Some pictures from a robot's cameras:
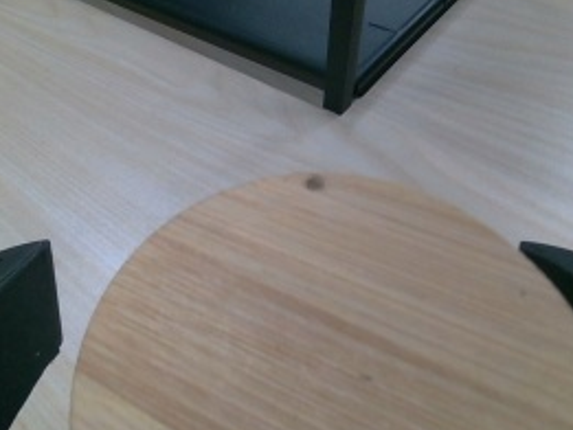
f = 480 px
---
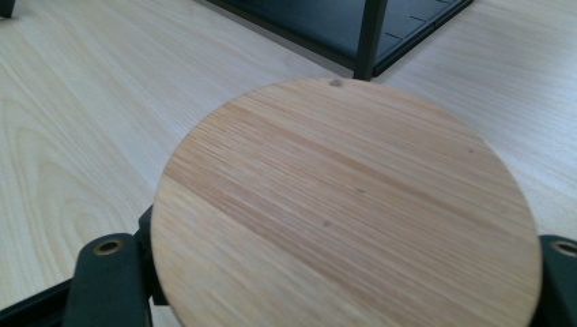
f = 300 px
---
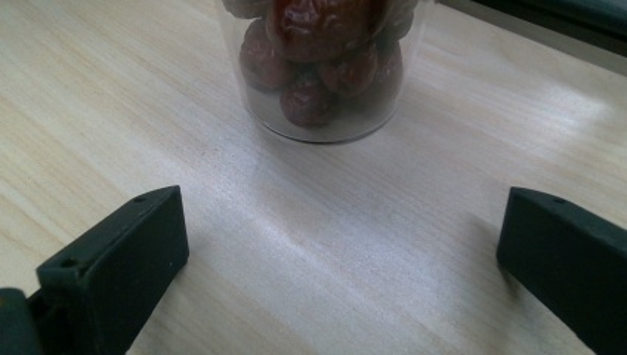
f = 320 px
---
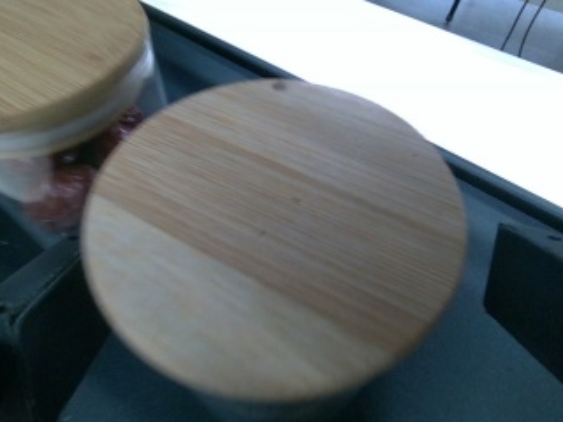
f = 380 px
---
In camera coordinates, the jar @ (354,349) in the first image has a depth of 2.5 inches.
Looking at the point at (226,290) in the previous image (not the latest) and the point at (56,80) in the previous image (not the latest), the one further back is the point at (56,80) in the previous image (not the latest).
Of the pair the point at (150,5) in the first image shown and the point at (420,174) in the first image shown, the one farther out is the point at (150,5) in the first image shown.
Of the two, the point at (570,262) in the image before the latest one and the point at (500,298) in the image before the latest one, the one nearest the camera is the point at (570,262) in the image before the latest one.
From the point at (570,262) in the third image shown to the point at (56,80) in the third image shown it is 7.0 inches.
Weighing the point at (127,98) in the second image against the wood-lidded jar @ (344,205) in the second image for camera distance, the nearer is the wood-lidded jar @ (344,205) in the second image.
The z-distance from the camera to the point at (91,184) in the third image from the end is 6.4 inches.
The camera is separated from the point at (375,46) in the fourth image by 10.8 inches.
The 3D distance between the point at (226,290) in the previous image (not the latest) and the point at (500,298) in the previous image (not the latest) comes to 3.1 inches.
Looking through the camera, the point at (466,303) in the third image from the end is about 1.9 inches away.
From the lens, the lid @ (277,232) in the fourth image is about 2.6 inches away.
